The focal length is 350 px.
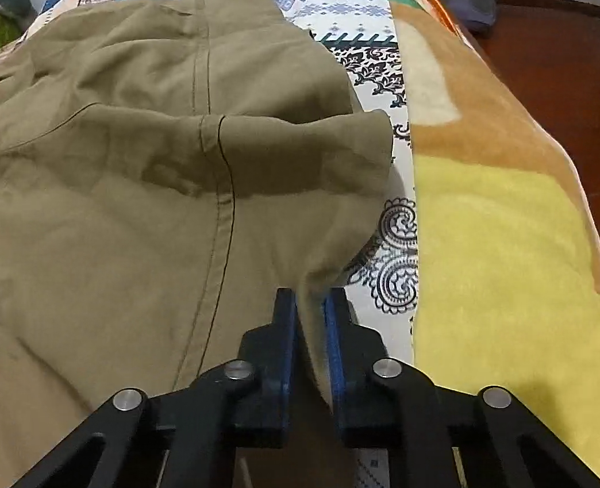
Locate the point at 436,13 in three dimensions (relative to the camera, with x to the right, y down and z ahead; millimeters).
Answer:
(143, -238, 293)

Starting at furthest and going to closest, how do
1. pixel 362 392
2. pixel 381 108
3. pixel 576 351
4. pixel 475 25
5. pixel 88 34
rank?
pixel 475 25, pixel 88 34, pixel 381 108, pixel 576 351, pixel 362 392

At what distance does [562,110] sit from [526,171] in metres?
1.08

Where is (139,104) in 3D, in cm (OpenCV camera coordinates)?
(-7.7, -6.5, 14.8)

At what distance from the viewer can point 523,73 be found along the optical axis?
0.94 metres

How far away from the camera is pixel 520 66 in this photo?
3.158 ft

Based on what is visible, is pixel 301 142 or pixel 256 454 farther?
pixel 301 142

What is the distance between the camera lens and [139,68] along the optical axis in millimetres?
158

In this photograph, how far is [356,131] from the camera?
0.12 m

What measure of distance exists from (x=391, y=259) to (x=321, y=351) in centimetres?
4.3

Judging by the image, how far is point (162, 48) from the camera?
0.549 feet

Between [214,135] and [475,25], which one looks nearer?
[214,135]

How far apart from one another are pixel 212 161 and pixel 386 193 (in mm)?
71

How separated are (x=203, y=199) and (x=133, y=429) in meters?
0.10

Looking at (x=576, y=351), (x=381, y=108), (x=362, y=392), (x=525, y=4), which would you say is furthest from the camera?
(x=525, y=4)

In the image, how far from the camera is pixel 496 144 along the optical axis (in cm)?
16.3

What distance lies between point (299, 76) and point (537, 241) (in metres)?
0.13

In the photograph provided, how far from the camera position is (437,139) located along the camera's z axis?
15.8 cm

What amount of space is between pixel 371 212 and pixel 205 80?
10.0cm

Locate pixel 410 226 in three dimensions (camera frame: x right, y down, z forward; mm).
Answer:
(43, -6, 132)

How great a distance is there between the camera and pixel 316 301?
0.12 meters

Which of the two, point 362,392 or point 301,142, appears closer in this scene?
point 362,392

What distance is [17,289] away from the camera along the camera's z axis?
11.7cm
